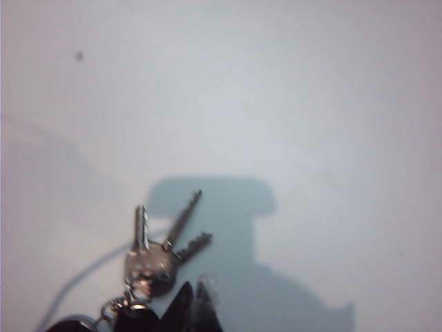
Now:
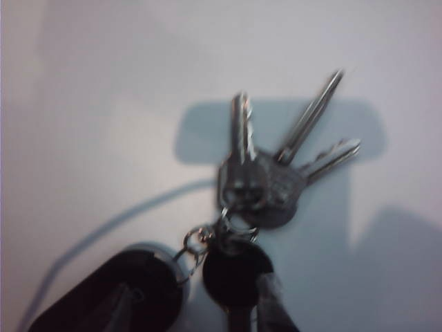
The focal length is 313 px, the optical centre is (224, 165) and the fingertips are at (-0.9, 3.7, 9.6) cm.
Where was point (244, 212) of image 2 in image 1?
[142, 286]
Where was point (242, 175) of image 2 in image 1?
[140, 261]
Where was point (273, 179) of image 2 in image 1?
[160, 262]
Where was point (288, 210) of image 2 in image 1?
[170, 282]
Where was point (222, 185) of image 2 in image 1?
[127, 269]
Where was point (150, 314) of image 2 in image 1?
out of view
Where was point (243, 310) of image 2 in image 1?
out of view
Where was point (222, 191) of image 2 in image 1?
[127, 273]
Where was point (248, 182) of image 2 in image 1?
[145, 265]
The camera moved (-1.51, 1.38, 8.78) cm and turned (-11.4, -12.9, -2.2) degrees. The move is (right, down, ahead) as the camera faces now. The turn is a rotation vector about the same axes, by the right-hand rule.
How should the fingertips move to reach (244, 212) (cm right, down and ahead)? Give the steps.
In image 1: (142, 286)
Lens distortion: small
With the camera's turn undone = (142, 286) rotated by (11.4, 12.9, 2.2) degrees = (214, 214)
Parallax in x = 214 − 244 = -30 px
Pixels from centre = 214 − 224 = -10 px
Depth = (focal length × move right − pixels from centre × move ahead) ÷ parallax = (313 × (-1.51) − (-10) × 8.78) ÷ (-30) = (-472.63 − (-87.8)) ÷ (-30) = -384.83 ÷ (-30) = 12.8 cm
Right of the camera = (x − centre x) × depth ÷ focal length = (244 − 224) × 12.8 ÷ 313 = 0.8 cm
Down from the camera = (y − centre y) × depth ÷ focal length = (212 − 165) × 12.8 ÷ 313 = 1.9 cm
Offset = (right, down, depth) − fingertips = (0.8, 1.9, 12.8) − (-0.9, 3.7, 9.6) = (1.7, -1.8, 3.2) cm
If I closed now, would that point be between the fingertips? no
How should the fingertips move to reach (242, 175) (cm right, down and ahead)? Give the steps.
In image 1: (140, 261)
Lens distortion: small
With the camera's turn undone = (140, 261) rotated by (11.4, 12.9, 2.2) degrees = (212, 192)
Parallax in x = 212 − 242 = -30 px
Pixels from centre = 212 − 224 = -12 px
Depth = (focal length × move right − pixels from centre × move ahead) ÷ parallax = (313 × (-1.51) − (-12) × 8.78) ÷ (-30) = (-472.63 − (-105.36)) ÷ (-30) = -367.27 ÷ (-30) = 12.2 cm
Right of the camera = (x − centre x) × depth ÷ focal length = (242 − 224) × 12.2 ÷ 313 = 0.7 cm
Down from the camera = (y − centre y) × depth ÷ focal length = (175 − 165) × 12.2 ÷ 313 = 0.4 cm
Offset = (right, down, depth) − fingertips = (0.7, 0.4, 12.2) − (-0.9, 3.7, 9.6) = (1.6, -3.3, 2.6) cm
If I closed now, would that point be between the fingertips? no
